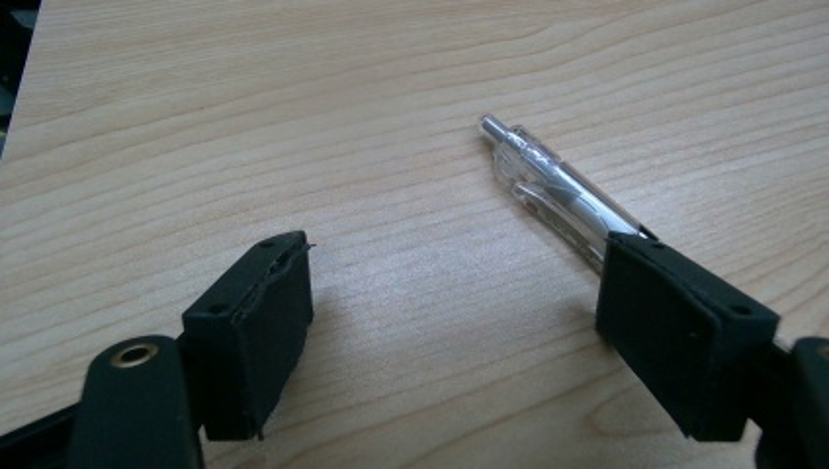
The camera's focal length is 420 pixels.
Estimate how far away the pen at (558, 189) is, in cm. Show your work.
Physical size ≈ 1.6 cm
Endpoints: (536, 216), (576, 170)
Size in pixels = √((576 − 536)² + (216 − 170)²) = 61 px
Distance from the camera = focal length × physical size / size in pixels = 420 × 1.6 / 61 = 11.0 cm
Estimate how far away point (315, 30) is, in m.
0.16
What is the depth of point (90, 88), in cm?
14.3
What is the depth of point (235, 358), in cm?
6.3
